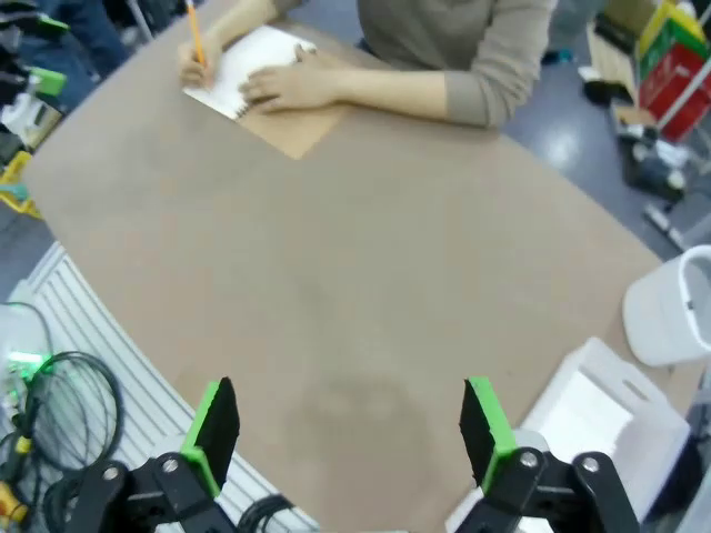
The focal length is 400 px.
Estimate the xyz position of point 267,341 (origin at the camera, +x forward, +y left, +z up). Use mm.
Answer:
(491, 111, -82)

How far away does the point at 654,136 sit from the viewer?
63.08 inches

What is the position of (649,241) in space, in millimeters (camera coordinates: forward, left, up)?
(1522, -1354, 158)

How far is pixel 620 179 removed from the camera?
1619 mm

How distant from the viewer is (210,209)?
1.798ft

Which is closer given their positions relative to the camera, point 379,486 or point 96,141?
point 379,486

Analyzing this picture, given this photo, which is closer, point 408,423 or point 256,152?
point 408,423

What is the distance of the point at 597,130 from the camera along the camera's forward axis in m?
1.699

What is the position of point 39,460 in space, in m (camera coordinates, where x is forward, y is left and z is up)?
(0.533, 0.600, -0.349)

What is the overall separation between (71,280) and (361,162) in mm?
616

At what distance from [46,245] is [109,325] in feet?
4.416

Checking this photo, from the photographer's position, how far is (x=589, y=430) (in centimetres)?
44.5

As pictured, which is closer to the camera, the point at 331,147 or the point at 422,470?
the point at 422,470

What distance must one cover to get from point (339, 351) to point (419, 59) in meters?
0.599

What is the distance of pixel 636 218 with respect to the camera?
61.33 inches

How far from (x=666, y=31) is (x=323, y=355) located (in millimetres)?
2549

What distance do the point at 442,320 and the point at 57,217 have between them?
2.109ft

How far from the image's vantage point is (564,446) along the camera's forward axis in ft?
1.444

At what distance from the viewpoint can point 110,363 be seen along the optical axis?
2.056ft

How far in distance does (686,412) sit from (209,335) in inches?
27.96

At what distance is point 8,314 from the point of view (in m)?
0.538
